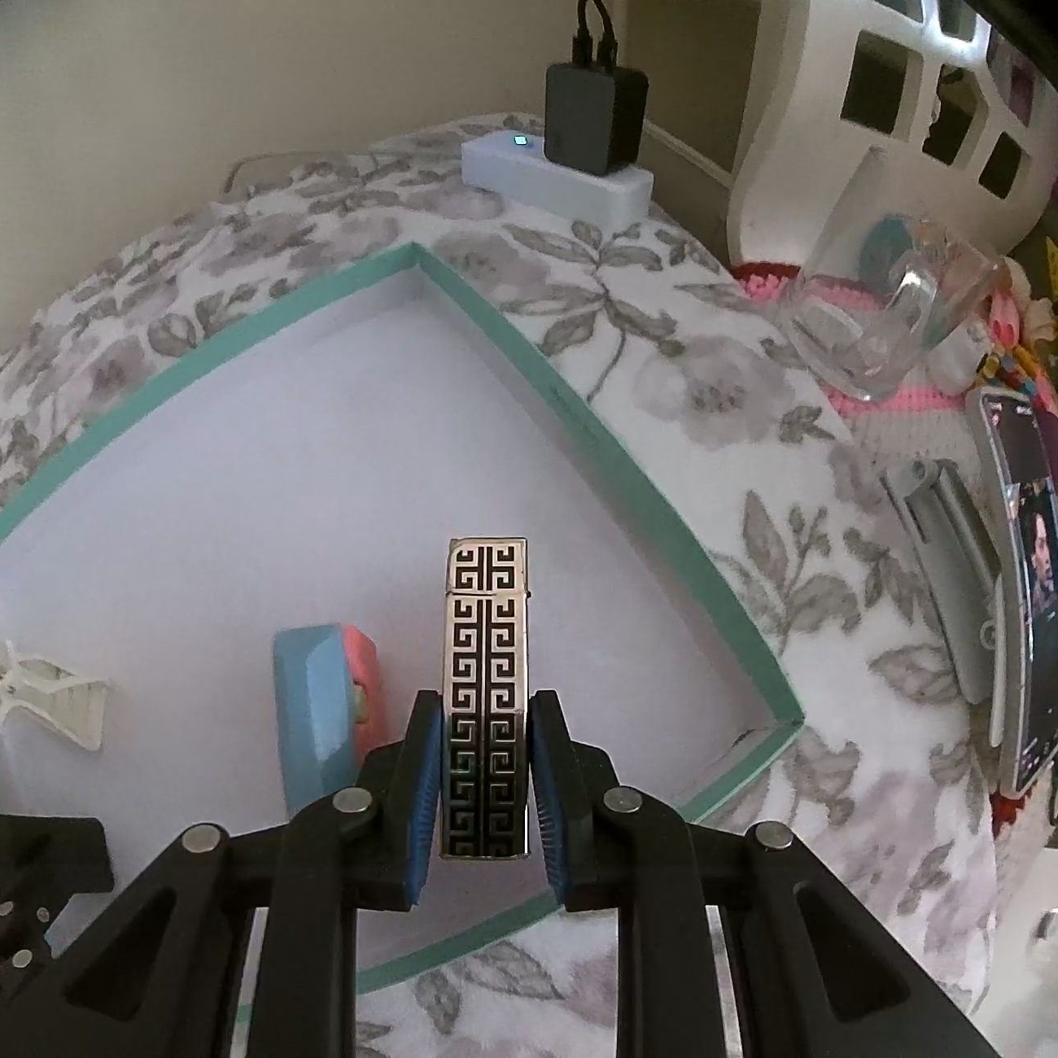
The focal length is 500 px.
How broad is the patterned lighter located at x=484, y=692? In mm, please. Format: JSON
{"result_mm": 19}
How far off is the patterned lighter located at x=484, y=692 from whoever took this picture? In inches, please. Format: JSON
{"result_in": 4.5}
